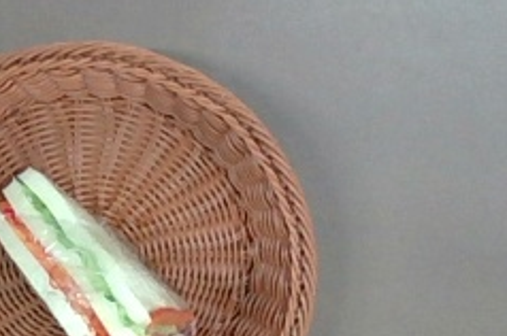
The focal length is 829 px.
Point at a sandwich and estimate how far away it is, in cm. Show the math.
Pixel: (90, 275)
Edges: (46, 310), (119, 238)
Apparent span = √((119 − 46)² + (310 − 238)²) = 103 px
Real span ≈ 6.3 cm
Depth = focal length × real span / apparent span = 829 × 6.3 / 103 = 50.7 cm
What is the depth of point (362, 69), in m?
0.558
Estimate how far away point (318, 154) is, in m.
0.566
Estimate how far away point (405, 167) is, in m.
0.566
